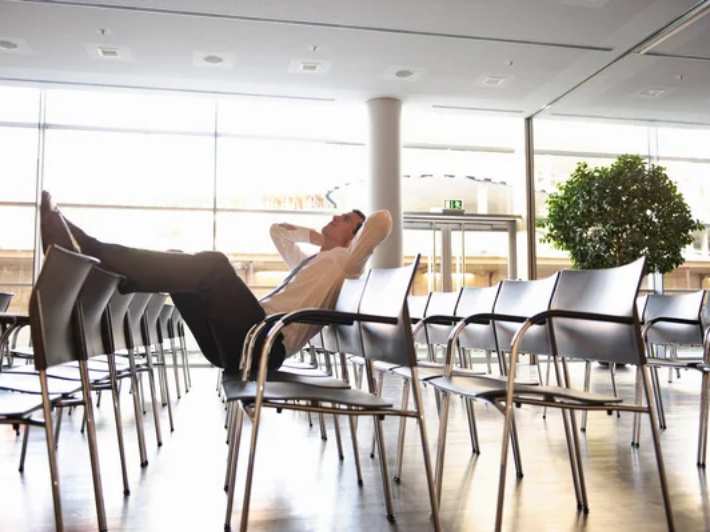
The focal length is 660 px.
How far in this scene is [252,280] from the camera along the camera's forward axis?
8862 mm

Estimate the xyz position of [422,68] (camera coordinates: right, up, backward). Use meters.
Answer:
(0.73, 2.14, -7.20)

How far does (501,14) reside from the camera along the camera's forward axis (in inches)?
231

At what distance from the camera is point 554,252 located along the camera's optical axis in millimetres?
8932

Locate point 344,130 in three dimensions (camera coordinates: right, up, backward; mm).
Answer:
(-137, 1859, -9071)

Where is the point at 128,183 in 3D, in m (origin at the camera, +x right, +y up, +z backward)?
(-2.91, 1.06, -8.54)

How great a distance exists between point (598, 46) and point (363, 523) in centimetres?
603

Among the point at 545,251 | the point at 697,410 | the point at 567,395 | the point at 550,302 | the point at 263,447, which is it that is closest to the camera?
the point at 567,395

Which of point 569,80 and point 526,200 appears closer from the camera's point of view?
point 569,80

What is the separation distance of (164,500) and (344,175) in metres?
7.17

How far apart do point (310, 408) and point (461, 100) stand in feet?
23.6

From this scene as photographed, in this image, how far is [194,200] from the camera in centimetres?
870

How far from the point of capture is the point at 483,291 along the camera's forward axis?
3.83 metres

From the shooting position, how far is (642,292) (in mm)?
8360

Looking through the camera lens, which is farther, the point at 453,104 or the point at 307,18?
the point at 453,104

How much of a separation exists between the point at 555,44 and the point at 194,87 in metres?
4.04

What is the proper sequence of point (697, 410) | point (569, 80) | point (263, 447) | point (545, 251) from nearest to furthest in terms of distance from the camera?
point (263, 447)
point (697, 410)
point (569, 80)
point (545, 251)

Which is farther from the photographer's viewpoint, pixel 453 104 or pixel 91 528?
pixel 453 104

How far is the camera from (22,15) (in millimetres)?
5877

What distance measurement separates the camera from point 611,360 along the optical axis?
81.1 inches

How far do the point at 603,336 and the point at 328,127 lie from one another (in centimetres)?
731

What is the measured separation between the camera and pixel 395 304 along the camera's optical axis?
192 centimetres

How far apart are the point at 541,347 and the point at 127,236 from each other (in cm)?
689
